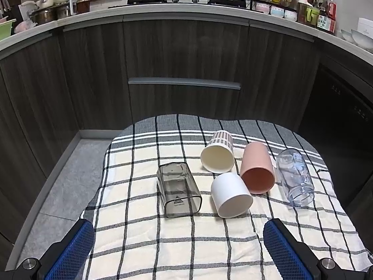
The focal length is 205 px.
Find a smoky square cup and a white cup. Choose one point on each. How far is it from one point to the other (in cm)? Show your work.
Smoky square cup: pixel (179, 189), depth ~ 35.0 cm
White cup: pixel (231, 195), depth ~ 33.0 cm
Gap across the image ~ 8.8 cm
Depth gap = 35.0 - 33.0 = 2.0 cm
Distance = sqrt(gap across the image**2 + depth gap**2) = sqrt(8.8**2 + 2.0**2) = 9.0 cm
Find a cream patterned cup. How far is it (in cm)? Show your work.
Position in the image: (217, 152)
Edge pixels: (200, 154), (233, 150)
Size in pixels = sqrt((233 - 200)**2 + (154 - 150)**2) = 33 px
Actual size ~ 7.0 cm
Depth = focal length * actual size / size in pixels = 205 * 7.0 / 33 = 43.5 cm
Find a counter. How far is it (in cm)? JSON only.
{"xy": [181, 10], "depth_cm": 72.2}
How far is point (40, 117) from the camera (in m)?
0.822
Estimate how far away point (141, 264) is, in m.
0.299
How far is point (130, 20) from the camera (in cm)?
77.8
